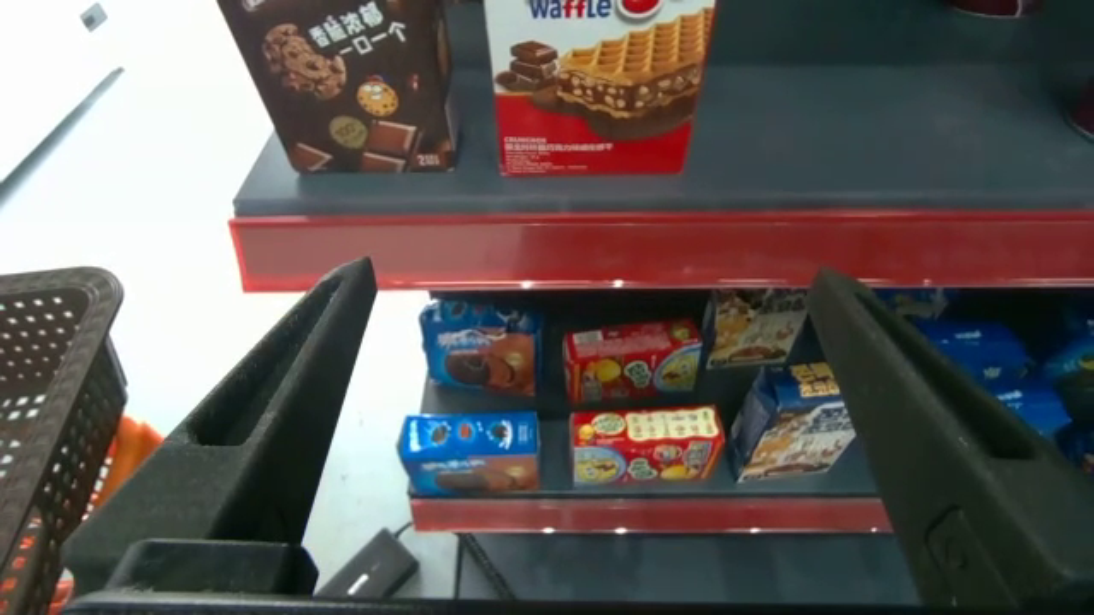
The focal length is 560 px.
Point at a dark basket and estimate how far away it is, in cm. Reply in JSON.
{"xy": [58, 322], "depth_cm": 34.3}
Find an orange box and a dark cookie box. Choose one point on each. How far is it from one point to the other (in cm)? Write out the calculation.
Orange box: at (636, 445), depth ~ 52.9 cm
Dark cookie box: at (347, 58), depth ~ 23.0 cm
Gap across the image ~ 28.3 cm
Depth gap = 52.9 - 23.0 = 29.9 cm
Distance = sqrt(gap across the image**2 + depth gap**2) = sqrt(28.3**2 + 29.9**2) = 41.2 cm
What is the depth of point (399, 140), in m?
0.261
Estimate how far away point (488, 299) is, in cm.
53.2
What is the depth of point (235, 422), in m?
0.085
